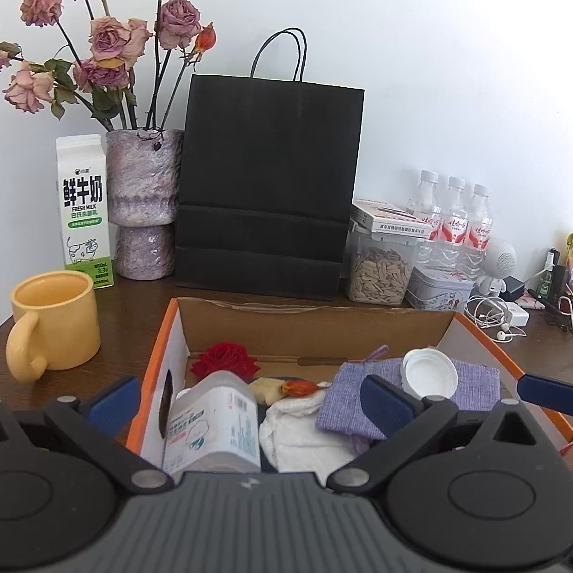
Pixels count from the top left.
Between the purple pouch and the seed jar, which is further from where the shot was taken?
I think the seed jar.
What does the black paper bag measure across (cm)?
Something like 25.1 cm.
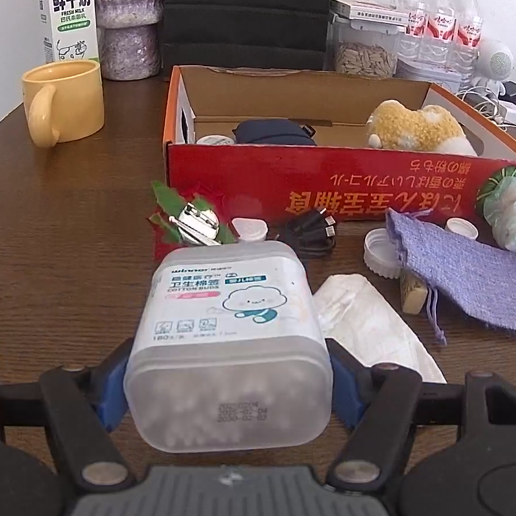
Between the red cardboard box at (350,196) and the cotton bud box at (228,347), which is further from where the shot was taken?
I think the red cardboard box.
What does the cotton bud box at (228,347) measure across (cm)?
Something like 5.4 cm.
